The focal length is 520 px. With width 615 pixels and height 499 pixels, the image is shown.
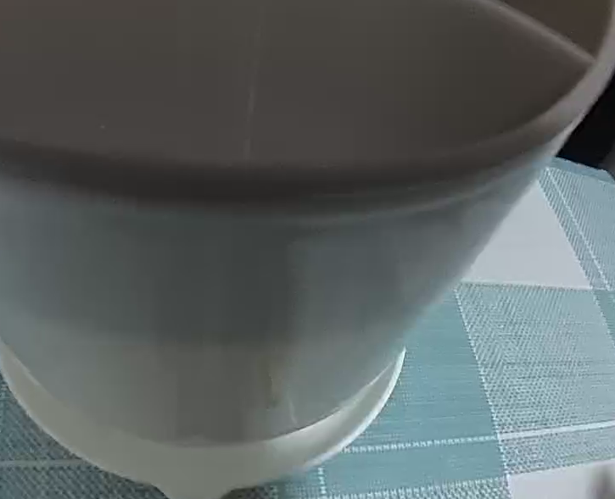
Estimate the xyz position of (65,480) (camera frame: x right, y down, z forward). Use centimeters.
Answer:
(-6.2, 5.8, 11.4)

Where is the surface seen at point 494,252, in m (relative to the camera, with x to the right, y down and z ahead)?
(0.078, -0.002, 0.209)

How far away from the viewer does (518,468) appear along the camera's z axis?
14.9 cm

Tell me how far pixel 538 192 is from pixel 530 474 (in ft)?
0.48

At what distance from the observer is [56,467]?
11.6 centimetres

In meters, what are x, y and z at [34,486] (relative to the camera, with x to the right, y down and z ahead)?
(-0.070, 0.059, 0.111)

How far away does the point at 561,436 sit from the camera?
162 millimetres

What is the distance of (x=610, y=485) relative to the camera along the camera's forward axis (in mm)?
154

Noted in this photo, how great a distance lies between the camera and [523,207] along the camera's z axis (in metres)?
0.23

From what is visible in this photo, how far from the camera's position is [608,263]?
0.23 m

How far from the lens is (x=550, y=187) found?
0.835 ft

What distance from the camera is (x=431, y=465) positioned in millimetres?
143

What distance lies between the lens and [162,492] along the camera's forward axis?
117 millimetres
